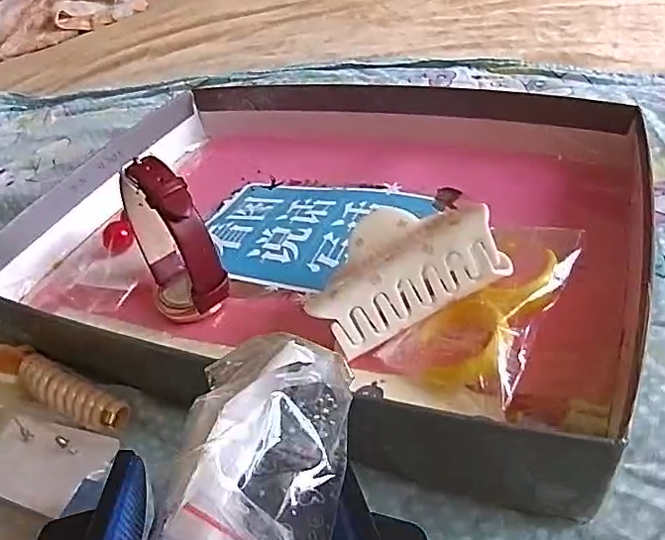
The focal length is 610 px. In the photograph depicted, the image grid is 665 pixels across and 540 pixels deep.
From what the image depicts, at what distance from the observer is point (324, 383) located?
0.117m

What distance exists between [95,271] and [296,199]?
0.115 meters

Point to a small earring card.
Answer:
(39,457)

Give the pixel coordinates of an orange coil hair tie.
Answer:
[63, 397]

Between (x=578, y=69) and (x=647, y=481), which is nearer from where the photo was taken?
(x=647, y=481)

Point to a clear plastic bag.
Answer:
(257, 511)

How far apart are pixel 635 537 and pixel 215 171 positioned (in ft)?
1.025

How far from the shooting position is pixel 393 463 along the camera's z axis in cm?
18.6

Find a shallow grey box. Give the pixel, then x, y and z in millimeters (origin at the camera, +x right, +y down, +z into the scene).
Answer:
(485, 452), at (44, 50, 162)

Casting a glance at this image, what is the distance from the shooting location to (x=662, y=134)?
1.109 ft

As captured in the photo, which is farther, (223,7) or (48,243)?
(223,7)

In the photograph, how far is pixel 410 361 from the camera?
218 millimetres

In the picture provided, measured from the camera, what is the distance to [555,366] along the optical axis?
212mm

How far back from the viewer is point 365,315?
21.6 centimetres

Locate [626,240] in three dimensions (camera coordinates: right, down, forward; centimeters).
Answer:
(13.9, -1.6, 26.3)

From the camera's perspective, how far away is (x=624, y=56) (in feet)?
1.503

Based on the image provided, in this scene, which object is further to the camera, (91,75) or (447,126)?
(91,75)

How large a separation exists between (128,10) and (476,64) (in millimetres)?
746

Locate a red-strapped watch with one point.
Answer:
(172,244)

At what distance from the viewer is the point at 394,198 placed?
31.2 centimetres

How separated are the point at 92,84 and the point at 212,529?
0.629m

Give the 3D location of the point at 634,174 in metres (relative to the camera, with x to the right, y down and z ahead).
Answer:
(0.159, -0.051, 0.287)
